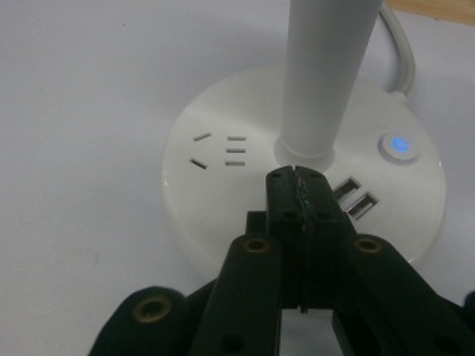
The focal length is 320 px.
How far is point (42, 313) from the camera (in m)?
0.125
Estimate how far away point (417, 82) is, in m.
0.210
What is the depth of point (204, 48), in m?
0.219
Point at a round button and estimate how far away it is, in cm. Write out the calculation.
Pixel: (398, 147)
Edge pixels: (380, 148), (417, 148)
Size in the image = 417 - 380 = 37 px
Physical size: about 1.6 cm
Depth = focal length * physical size / size in the image = 320 * 1.6 / 37 = 13.8 cm
